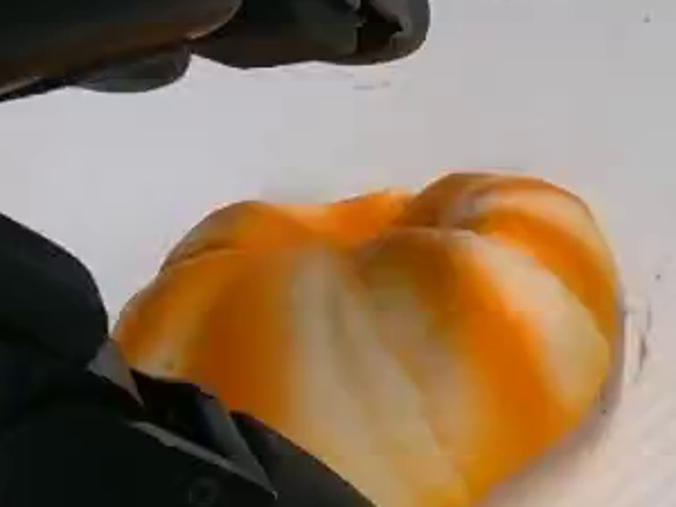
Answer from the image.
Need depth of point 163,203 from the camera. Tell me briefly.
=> Roughly 31.0 cm from the viewpoint.
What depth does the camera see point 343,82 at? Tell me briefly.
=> Depth: 33.0 cm.
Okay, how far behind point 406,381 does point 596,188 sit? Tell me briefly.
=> About 8.0 cm.
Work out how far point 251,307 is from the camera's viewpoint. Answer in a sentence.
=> That's 17.1 cm.
